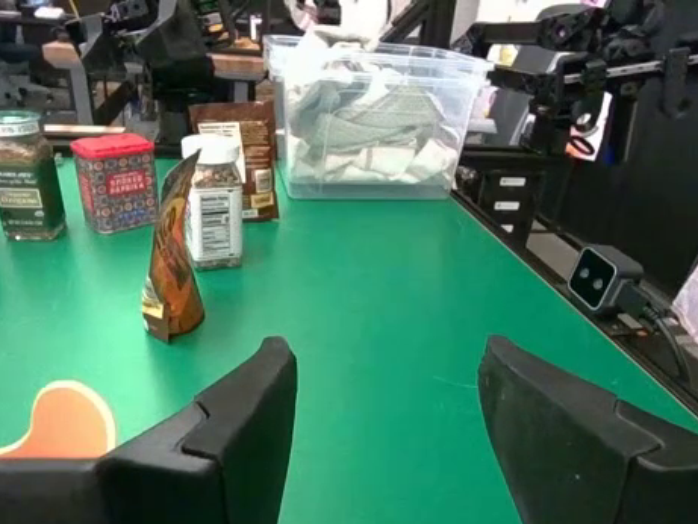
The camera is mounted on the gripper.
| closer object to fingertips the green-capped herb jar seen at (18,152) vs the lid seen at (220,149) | The lid. |
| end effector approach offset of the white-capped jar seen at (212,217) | 0.301 metres. |
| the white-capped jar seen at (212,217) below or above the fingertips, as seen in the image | Above. |
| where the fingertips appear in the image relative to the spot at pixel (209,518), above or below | Above. |
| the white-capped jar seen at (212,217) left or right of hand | Left. |
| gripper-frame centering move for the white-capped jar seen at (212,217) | 0.117 metres left and 0.037 metres down. |
